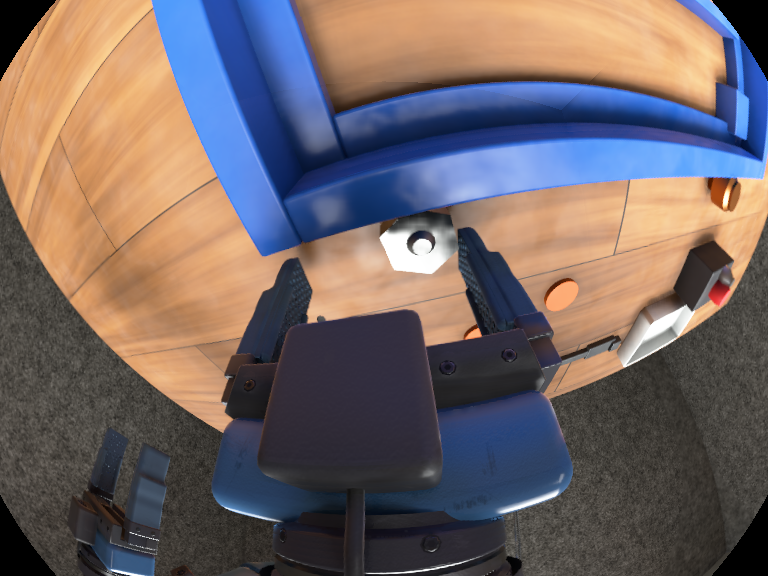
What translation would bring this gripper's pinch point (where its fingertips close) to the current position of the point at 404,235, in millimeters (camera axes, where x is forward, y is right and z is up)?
(-23, 13, 11)

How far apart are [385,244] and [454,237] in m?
0.037

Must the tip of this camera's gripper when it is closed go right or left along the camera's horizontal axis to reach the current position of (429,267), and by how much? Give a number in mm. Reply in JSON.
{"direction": "right", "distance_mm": 29}

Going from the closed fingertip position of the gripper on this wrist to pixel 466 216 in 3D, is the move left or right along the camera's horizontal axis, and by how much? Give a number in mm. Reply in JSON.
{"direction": "right", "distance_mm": 55}

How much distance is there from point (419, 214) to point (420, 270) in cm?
3.5

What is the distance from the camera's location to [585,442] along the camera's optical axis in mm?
1430

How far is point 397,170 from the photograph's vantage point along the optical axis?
0.283 feet

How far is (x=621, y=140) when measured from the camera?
0.069m

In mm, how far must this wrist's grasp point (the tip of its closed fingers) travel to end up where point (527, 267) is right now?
118

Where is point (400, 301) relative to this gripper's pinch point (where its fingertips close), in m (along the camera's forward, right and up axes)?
(0.046, 0.015, -0.027)

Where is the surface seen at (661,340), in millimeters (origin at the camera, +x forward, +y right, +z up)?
(261, 473, -90)

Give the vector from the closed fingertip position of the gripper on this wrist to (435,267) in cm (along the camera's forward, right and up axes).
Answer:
(-0.9, 3.2, -0.4)

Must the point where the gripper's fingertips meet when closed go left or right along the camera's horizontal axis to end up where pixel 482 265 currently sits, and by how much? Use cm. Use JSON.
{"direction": "right", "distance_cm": 4.8}

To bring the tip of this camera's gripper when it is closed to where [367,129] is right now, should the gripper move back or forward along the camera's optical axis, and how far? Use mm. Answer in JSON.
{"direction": "back", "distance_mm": 50}

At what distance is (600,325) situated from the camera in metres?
0.242

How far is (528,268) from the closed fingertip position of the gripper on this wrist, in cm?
11.9

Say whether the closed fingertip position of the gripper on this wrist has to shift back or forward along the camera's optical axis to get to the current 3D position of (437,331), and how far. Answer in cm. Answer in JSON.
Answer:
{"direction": "forward", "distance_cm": 7.1}

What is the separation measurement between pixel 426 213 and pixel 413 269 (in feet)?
0.115

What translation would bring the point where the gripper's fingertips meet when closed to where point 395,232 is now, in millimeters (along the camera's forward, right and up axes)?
(-24, 9, 12)

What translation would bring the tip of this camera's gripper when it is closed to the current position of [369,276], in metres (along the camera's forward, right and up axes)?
(0.029, -0.008, -0.008)
